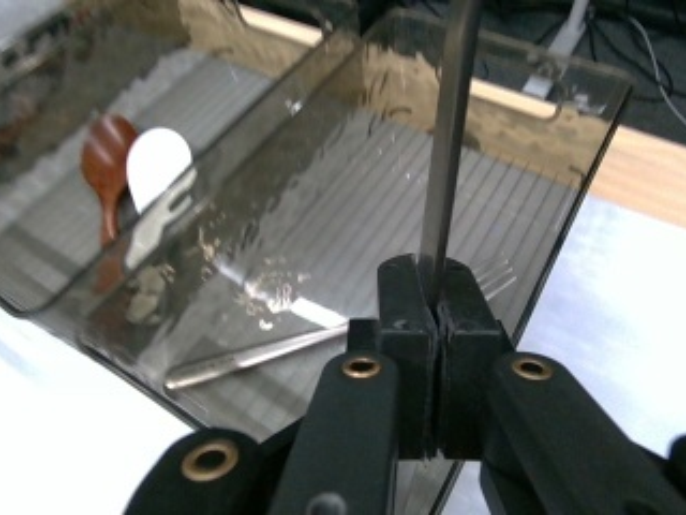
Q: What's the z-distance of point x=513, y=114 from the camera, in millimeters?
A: 299 mm.
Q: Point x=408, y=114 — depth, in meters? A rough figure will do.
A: Roughly 0.35 m.
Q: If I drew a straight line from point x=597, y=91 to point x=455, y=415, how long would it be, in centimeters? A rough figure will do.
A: Close to 25 cm.
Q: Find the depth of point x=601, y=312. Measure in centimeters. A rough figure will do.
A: 25 cm from the camera.
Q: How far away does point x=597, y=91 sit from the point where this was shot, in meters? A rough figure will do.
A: Around 0.25 m.
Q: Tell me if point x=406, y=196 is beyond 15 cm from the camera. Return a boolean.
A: True
